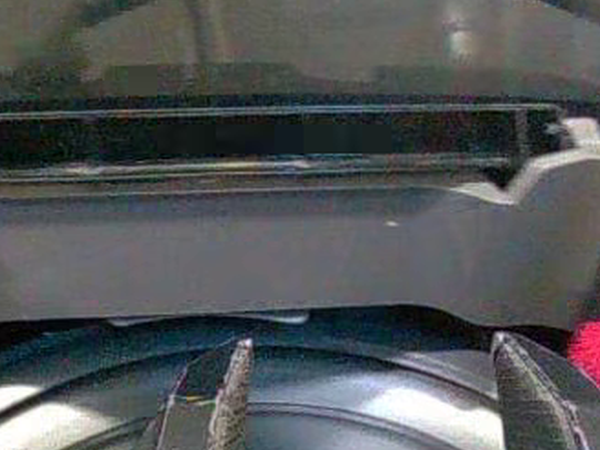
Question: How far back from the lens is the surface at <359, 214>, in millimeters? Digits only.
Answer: 334

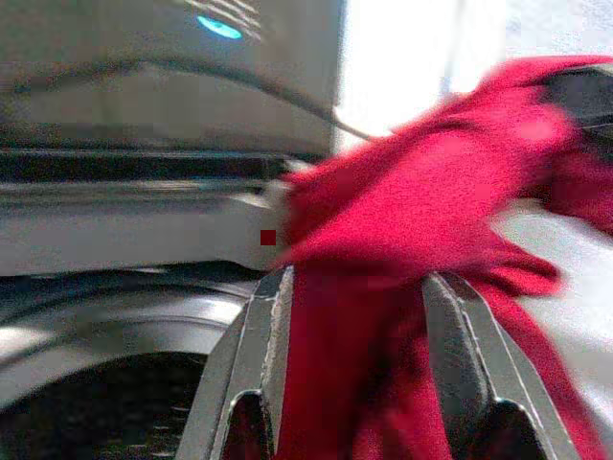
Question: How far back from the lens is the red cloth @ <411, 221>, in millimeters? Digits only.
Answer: 95

